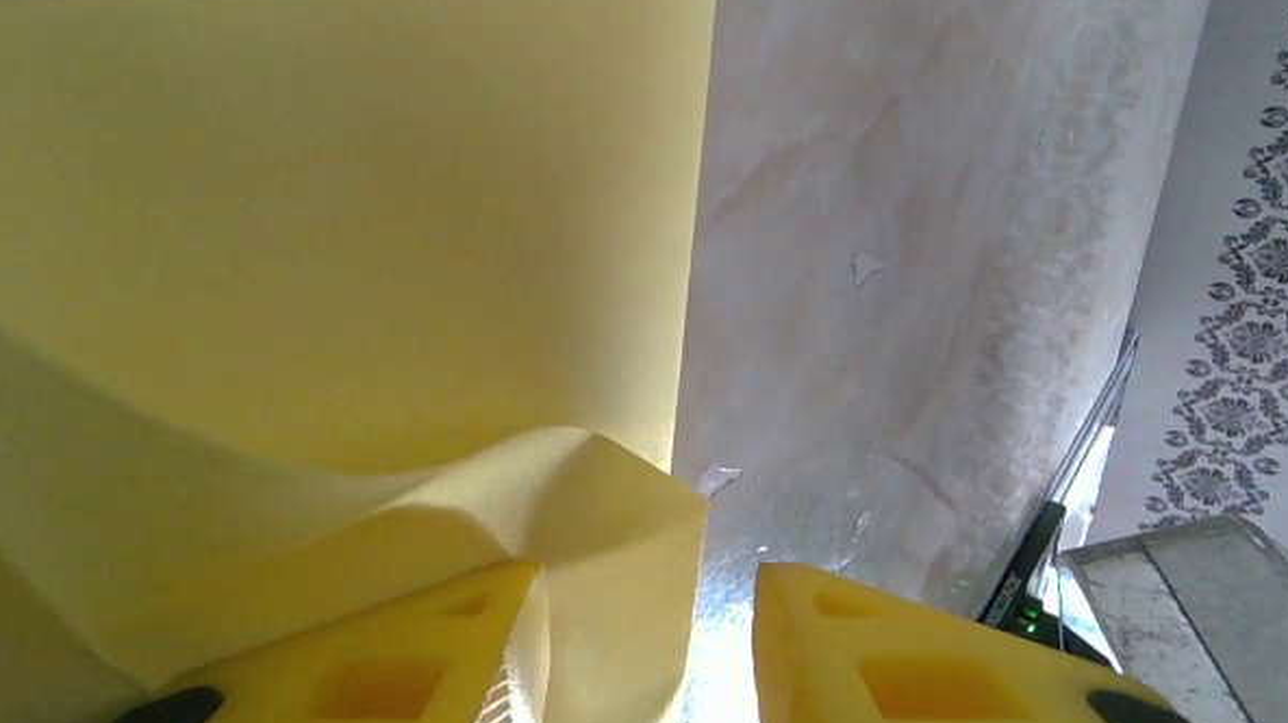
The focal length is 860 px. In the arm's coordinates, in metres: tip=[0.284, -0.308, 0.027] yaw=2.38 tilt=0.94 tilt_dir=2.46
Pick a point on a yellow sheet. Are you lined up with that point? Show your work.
Yellow sheet: pixel (339, 231)
Going straight down, the gripper lands at: (582, 568)
Error right in the picture ≈ -0.023 m
Error up in the picture ≈ 0.046 m
Picture right, in the arm's axes = (cos(yaw), sin(yaw)) = (cos(2.38), sin(2.38)) = (-0.724, 0.690)
Picture up, in the arm's axes = (-sin(yaw), cos(yaw)) = (-0.690, -0.724)
Move = error right × picture right + error up × picture up = -0.023 × (-0.724, 0.690) + 0.046 × (-0.690, -0.724) = (-0.015, -0.049) m
New position = tip + move = (0.284, -0.308) + (-0.015, -0.049) = (0.269, -0.357) m
Distance to move = √((-0.015)² + (-0.049)²) = 0.051 m
Lined up (within 0.02 m)? 0.051 ≥ 0.02, so no
